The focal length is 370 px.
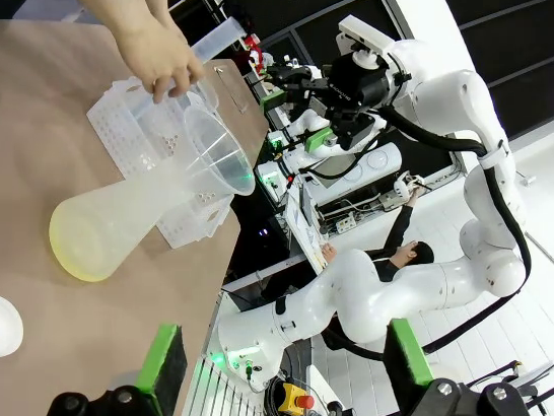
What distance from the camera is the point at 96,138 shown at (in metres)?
0.523

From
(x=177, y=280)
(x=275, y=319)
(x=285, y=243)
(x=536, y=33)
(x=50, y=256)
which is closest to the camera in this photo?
(x=50, y=256)

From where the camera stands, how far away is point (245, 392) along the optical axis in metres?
0.797

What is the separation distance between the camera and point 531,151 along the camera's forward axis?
12.992ft

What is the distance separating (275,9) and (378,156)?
2.116m

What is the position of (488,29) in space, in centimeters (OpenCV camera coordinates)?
(255.4, -222.3, 361.1)

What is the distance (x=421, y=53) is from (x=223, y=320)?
2.352ft

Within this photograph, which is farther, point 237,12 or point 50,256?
point 237,12

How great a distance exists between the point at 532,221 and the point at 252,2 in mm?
3876

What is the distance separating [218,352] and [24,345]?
22.75 inches

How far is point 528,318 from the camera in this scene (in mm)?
2233

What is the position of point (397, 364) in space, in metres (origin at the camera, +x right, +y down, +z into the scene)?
(0.045, 0.058, 0.123)

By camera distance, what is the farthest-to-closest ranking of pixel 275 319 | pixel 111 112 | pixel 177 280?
pixel 275 319, pixel 177 280, pixel 111 112

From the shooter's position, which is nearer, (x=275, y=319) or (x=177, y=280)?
(x=177, y=280)

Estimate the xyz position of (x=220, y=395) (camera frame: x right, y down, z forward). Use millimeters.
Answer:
(-126, 409, 729)

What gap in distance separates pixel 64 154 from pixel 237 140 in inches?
55.23

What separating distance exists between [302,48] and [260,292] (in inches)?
112.58

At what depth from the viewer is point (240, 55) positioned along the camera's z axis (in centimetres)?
377.8

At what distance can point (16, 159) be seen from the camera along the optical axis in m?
0.350

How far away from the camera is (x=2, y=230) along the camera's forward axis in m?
0.297

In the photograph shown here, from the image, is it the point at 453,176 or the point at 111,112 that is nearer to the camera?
the point at 111,112

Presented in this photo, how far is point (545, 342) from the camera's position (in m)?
1.964

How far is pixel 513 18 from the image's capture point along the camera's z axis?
3.506 metres
